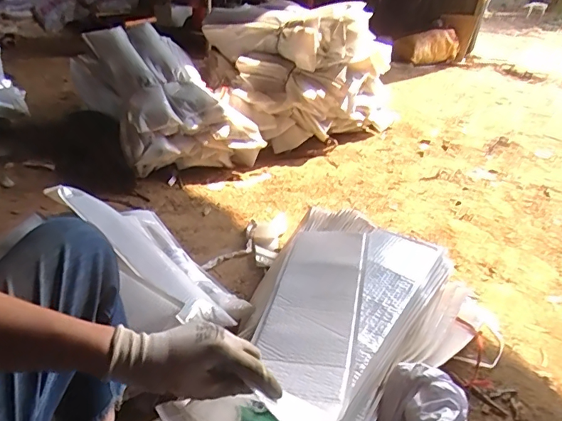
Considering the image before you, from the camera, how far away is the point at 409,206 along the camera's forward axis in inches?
66.09

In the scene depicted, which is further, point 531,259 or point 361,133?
point 361,133

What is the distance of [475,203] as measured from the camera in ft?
5.492

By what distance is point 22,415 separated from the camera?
0.507 m

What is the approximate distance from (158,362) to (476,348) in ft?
2.892

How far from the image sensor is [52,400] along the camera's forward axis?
22.36 inches

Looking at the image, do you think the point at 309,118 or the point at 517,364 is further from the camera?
the point at 309,118

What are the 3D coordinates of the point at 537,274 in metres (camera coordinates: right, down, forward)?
(0.752, 0.189, 1.347)

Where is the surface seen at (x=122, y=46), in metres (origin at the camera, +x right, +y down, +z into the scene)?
(-0.654, -0.677, 1.897)

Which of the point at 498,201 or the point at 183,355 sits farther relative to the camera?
the point at 498,201

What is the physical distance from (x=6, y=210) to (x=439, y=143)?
1.845 metres

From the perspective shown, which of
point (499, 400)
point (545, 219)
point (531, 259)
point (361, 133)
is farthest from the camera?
point (361, 133)

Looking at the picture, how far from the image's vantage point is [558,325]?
1.169 meters

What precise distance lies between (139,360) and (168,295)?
1.532 ft

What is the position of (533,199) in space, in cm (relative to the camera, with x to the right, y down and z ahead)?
(92.9, -4.1, 169.2)

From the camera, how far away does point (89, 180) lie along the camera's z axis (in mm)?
1662

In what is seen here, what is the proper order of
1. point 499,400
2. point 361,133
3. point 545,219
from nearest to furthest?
point 499,400
point 545,219
point 361,133

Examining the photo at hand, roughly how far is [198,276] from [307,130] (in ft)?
3.533

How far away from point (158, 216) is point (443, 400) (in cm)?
106.0

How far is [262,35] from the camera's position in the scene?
7.028 ft

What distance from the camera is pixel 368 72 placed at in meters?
2.107

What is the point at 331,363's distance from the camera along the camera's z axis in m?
0.713

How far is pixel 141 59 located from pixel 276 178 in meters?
0.736
